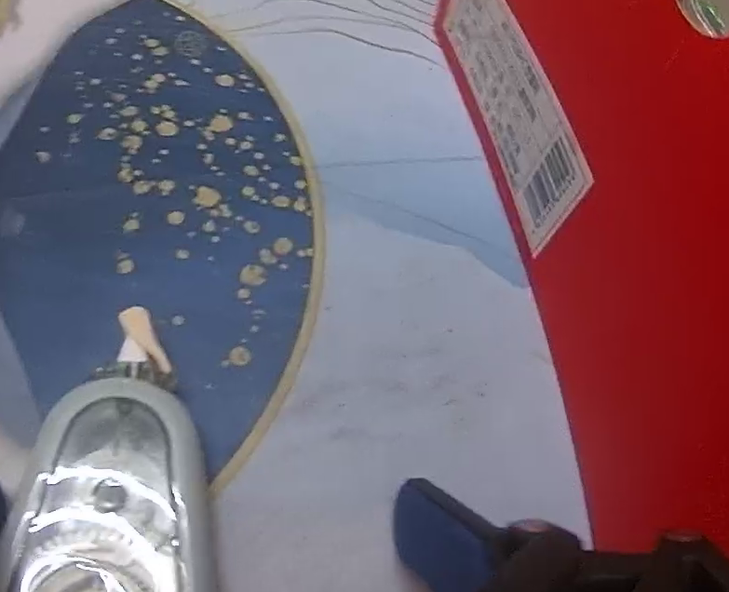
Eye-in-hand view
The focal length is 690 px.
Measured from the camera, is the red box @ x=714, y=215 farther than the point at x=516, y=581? Yep
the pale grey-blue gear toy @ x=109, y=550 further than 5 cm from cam Yep
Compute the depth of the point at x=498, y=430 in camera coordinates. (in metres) 0.18 m
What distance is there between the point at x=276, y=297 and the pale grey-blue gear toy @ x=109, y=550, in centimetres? 8 cm
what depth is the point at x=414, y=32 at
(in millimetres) 254 mm
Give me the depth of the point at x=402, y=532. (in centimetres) 14 cm
